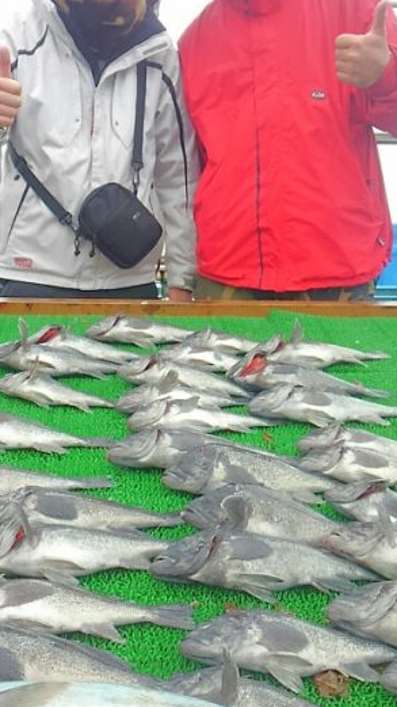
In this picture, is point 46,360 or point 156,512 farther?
point 46,360

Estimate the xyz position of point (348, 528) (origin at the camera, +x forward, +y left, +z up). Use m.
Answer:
(1.98, -0.35, -0.40)

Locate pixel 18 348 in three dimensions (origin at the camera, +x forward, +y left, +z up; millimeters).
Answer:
(2960, 622, 18)

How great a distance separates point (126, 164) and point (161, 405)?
1438 mm

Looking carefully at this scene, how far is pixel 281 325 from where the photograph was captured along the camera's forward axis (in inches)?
138

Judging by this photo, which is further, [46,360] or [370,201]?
[370,201]

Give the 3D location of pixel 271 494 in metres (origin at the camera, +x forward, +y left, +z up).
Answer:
(2.09, -0.18, -0.34)

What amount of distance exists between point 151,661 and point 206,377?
4.65 ft

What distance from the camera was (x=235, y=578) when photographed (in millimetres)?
1798

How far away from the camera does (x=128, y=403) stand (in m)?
2.72

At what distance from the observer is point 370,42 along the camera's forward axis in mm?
3147

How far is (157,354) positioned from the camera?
118 inches

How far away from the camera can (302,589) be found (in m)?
1.85

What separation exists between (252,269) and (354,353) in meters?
0.67

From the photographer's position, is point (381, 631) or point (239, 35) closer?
point (381, 631)

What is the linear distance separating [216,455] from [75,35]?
6.92 feet

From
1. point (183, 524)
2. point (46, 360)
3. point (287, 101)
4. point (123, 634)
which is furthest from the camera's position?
point (287, 101)

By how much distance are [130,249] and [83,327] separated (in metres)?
0.41

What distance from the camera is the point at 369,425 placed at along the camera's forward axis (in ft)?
8.83

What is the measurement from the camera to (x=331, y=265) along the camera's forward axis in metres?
3.65

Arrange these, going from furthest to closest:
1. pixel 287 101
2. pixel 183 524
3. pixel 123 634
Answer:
1. pixel 287 101
2. pixel 183 524
3. pixel 123 634

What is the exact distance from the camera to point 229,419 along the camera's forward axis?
104 inches

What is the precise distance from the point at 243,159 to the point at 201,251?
1.54ft
